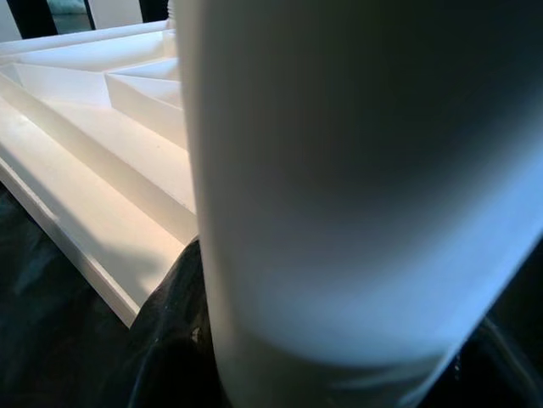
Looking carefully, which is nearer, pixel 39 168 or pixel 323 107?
pixel 323 107

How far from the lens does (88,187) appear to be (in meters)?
0.21

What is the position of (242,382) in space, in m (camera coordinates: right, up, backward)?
(-0.005, -0.033, -0.062)

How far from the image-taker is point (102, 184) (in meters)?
0.22

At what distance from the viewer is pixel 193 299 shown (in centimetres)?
6.2

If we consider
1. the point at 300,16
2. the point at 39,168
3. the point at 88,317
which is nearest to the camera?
the point at 300,16

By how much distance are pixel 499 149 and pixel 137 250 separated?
163 mm

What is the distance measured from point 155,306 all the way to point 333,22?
0.05 meters

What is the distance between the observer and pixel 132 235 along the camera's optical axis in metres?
0.18

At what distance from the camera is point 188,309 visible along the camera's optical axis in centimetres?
6.0

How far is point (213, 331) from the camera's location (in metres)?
0.06

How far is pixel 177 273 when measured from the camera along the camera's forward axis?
0.07m

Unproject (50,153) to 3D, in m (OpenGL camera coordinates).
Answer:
(-0.157, 0.033, -0.244)

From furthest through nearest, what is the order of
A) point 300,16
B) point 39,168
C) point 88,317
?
point 39,168 > point 88,317 > point 300,16

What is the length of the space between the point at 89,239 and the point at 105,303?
3.7 cm

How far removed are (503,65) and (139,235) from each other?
6.92 inches

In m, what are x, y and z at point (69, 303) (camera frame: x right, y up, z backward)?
(-0.093, -0.048, -0.157)

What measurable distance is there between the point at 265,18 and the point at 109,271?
0.15 m

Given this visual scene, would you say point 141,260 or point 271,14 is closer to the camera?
point 271,14

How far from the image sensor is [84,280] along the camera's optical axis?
0.17 metres

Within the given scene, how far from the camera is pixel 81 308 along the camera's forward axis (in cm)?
15.5

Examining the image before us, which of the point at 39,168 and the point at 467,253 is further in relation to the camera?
the point at 39,168
